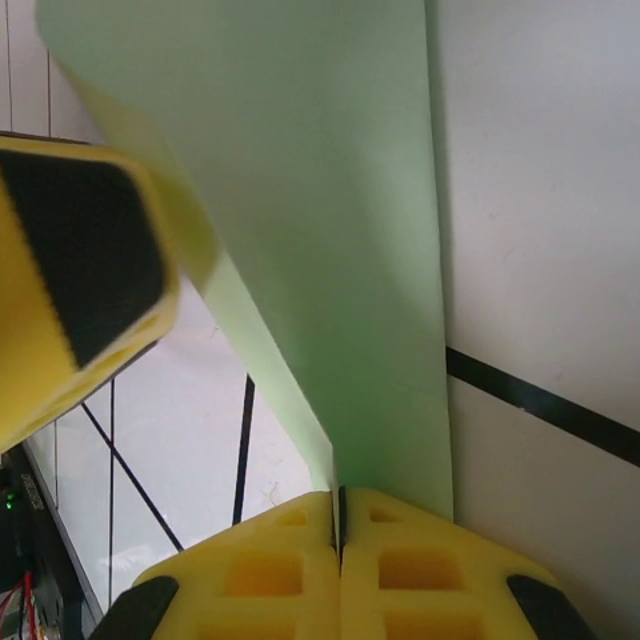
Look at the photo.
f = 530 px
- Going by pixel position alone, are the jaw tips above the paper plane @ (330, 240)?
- no
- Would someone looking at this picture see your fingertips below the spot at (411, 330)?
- yes
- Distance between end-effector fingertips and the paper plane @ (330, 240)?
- 50 mm
